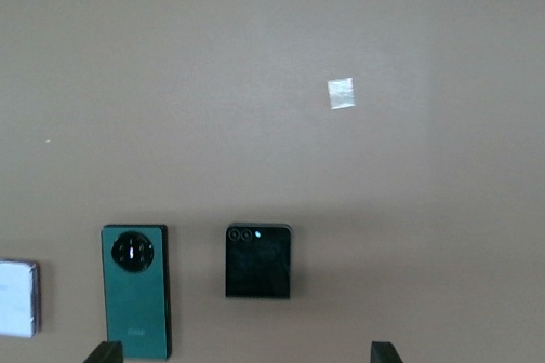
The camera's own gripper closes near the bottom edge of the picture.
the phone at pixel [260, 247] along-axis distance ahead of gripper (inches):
11.2
